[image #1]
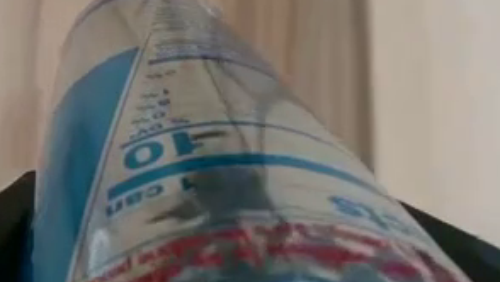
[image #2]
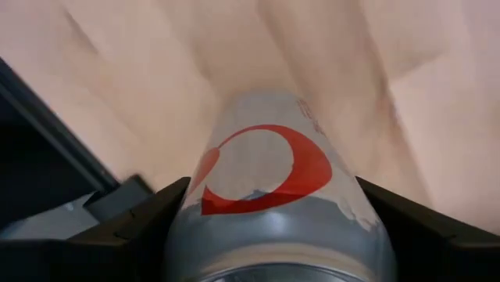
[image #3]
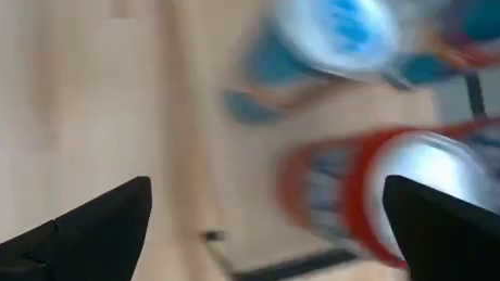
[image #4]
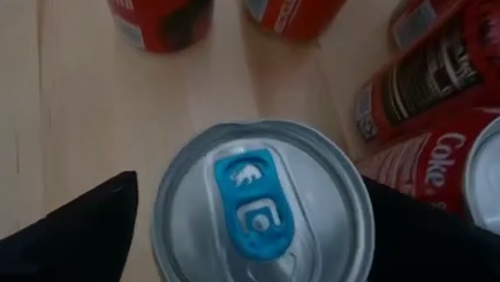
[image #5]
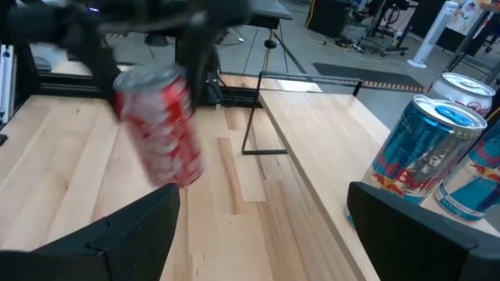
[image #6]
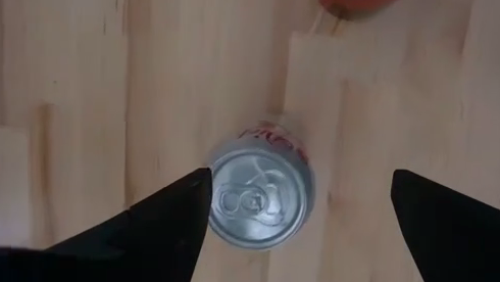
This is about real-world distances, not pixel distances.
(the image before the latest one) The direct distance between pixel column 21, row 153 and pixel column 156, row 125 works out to fifteen inches.
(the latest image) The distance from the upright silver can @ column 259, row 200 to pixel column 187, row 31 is seven inches.
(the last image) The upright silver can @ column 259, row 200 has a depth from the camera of seven inches.
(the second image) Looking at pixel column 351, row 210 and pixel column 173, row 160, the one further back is pixel column 173, row 160.
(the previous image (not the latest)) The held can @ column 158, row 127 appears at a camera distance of nine inches.
